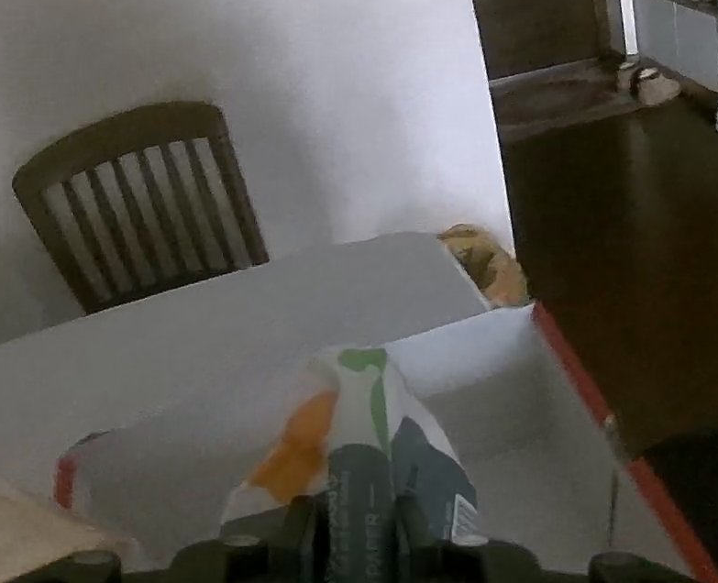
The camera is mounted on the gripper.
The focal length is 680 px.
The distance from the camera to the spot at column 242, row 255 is 134.3 cm.
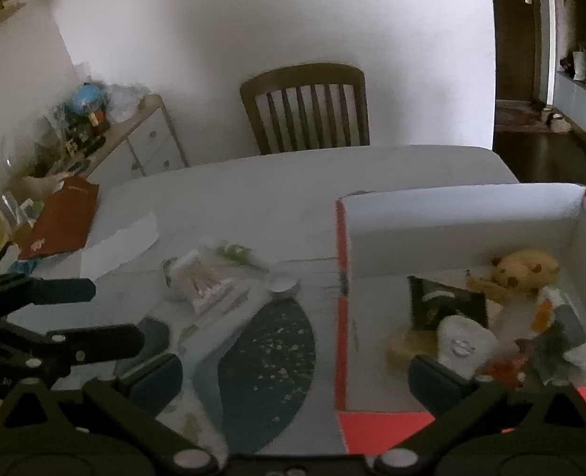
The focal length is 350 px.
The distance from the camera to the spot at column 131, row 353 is 16.3 cm.
